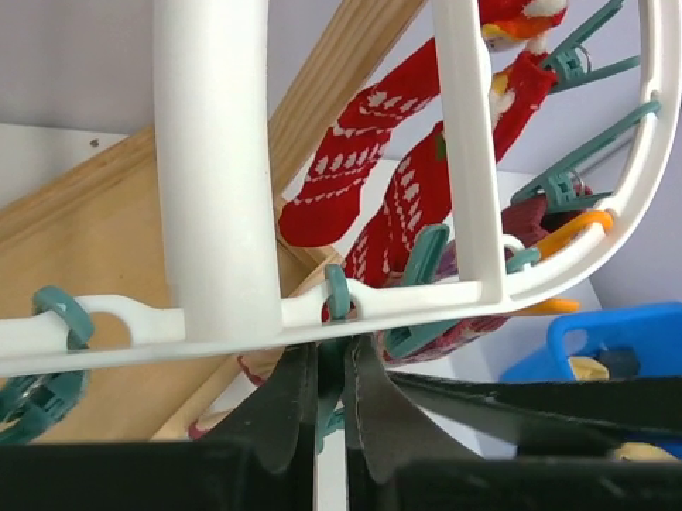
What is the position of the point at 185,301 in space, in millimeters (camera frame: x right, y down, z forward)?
(-32, 10, 114)

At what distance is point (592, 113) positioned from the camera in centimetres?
80.5

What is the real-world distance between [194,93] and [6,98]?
1.661 ft

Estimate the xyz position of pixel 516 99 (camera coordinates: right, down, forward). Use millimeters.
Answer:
(83, -74, 265)

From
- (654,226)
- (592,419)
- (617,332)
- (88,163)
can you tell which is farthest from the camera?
(654,226)

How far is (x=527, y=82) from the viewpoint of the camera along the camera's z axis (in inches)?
10.33

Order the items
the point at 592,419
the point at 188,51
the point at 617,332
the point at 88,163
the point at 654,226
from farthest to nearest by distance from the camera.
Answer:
the point at 654,226 > the point at 617,332 > the point at 88,163 > the point at 592,419 > the point at 188,51

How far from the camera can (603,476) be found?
33 mm

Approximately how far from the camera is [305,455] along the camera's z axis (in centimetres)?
7.0

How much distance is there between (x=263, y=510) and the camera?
0.04m

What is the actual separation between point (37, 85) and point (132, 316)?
1.642 feet

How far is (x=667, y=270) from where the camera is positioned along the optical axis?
804mm

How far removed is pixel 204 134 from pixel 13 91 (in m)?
0.50

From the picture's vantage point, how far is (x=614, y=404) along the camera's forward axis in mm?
187

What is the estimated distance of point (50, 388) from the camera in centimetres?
10.6

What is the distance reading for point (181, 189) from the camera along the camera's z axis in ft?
0.38

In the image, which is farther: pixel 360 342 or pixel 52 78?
pixel 52 78

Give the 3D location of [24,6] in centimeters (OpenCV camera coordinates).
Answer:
(-25.4, -20.0, 44.0)

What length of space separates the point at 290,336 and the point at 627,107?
0.85 m

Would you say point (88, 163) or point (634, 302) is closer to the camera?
point (88, 163)

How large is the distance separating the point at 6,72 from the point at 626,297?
0.86 metres

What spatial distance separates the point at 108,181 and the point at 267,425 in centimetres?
51.1

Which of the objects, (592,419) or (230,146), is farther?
(592,419)
